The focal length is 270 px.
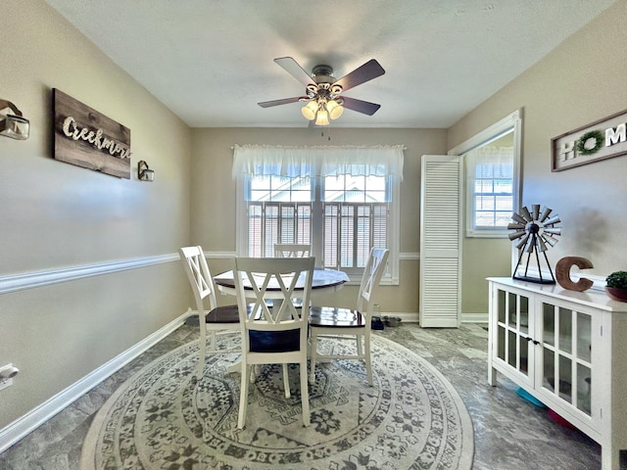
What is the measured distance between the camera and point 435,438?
59.4 inches

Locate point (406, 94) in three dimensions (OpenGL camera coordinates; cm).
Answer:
(94, 143, -269)

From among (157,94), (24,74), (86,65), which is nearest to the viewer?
(24,74)

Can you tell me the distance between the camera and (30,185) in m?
1.58

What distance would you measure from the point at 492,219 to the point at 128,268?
4.27 meters

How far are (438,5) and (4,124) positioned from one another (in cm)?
252

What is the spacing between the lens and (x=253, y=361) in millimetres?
1614

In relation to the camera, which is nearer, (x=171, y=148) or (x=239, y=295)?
(x=239, y=295)

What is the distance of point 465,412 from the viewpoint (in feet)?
5.68

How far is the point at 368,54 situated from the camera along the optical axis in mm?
2070

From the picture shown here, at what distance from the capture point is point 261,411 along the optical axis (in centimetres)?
170

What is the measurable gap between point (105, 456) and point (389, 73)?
3236 mm

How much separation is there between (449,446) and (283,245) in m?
2.14

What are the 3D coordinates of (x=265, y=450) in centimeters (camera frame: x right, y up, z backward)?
(-26, -114, -140)

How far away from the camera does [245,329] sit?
5.25 ft

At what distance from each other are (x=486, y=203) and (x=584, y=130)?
1.97 metres

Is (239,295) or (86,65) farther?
(86,65)

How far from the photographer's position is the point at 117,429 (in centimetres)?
154

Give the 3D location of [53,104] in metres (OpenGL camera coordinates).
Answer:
(-1.64, 0.82, -1.67)

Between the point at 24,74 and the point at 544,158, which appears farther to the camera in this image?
the point at 544,158

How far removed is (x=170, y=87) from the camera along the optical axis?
2607 mm

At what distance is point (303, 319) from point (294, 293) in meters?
0.21

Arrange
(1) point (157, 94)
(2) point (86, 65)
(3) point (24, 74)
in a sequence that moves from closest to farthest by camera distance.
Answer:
1. (3) point (24, 74)
2. (2) point (86, 65)
3. (1) point (157, 94)
